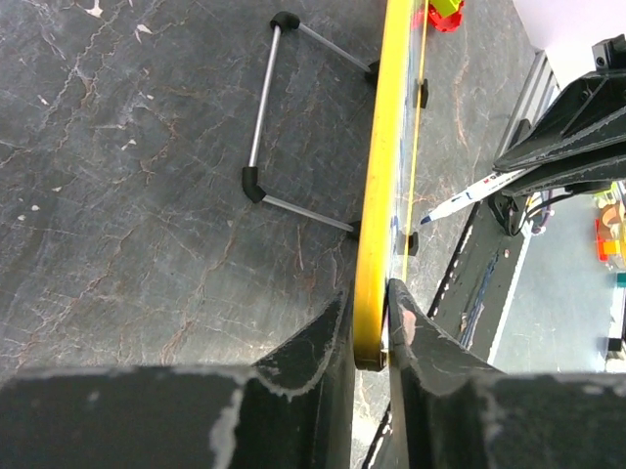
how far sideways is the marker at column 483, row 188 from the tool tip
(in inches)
That's 2.6 in to the right.
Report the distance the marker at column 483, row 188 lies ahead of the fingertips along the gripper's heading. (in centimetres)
Approx. 10.3 cm.
